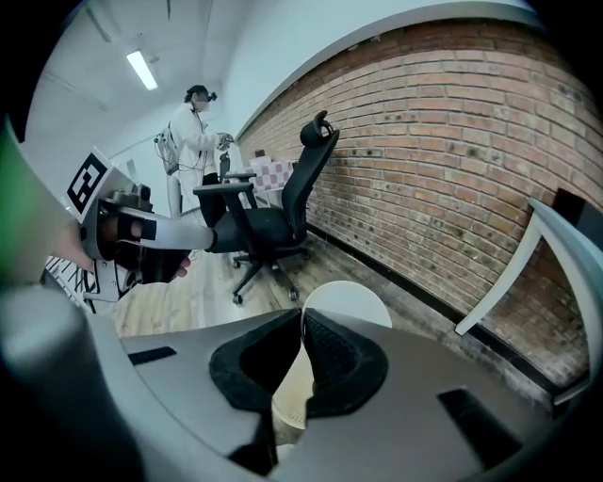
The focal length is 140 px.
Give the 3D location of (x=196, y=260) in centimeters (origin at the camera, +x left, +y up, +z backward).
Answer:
(118.5, -21.9, -133.9)

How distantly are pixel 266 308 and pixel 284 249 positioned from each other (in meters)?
0.471

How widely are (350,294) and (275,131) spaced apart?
1819 millimetres

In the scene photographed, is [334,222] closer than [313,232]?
Yes

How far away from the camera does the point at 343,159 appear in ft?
2.785

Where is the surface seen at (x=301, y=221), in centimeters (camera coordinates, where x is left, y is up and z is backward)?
(1.7, 10.0, -75.4)

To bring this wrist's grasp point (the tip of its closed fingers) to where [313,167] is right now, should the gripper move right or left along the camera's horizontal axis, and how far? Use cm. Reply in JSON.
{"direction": "right", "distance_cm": 5.0}

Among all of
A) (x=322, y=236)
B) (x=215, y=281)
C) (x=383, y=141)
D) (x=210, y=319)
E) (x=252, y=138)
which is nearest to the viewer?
(x=383, y=141)

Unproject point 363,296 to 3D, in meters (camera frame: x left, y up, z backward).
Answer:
(-0.054, -0.051, -0.119)

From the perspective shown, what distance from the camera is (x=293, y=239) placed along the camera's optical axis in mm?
790

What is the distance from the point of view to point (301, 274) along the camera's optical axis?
3.448 feet

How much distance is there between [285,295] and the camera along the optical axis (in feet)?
2.984

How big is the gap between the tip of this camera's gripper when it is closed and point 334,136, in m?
0.670

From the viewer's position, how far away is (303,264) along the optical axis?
3.760 ft

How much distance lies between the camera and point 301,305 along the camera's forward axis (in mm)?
832

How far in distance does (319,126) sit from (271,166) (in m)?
0.714

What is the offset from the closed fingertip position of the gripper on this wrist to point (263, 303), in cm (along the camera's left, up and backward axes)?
(26.0, -36.1, -75.9)

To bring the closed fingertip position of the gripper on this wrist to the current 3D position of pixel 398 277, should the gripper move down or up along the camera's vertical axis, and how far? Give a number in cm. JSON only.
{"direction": "down", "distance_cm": 18.8}

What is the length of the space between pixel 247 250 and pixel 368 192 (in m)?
0.772

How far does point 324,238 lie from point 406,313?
3.078ft

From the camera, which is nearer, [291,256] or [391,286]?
[391,286]

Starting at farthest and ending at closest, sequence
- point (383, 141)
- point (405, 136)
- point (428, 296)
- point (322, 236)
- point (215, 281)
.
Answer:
point (322, 236) → point (215, 281) → point (428, 296) → point (383, 141) → point (405, 136)

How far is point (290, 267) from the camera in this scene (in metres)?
1.122

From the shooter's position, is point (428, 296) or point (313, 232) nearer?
point (428, 296)

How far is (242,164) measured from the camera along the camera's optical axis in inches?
120.75

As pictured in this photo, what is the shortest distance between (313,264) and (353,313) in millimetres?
1023

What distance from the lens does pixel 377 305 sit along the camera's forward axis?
114 mm
